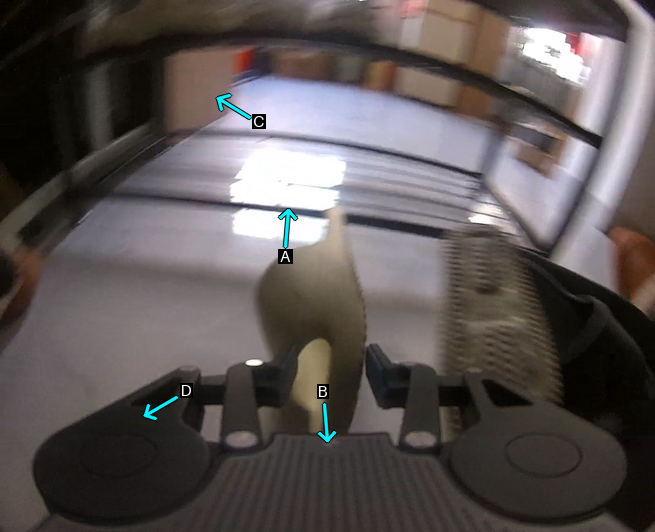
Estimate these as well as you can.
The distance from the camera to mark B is 6.0 centimeters.
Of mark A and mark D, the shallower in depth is mark D.
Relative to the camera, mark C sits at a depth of 74.6 centimeters.
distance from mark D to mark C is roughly 93.9 centimeters
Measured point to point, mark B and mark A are 34.2 centimeters apart.
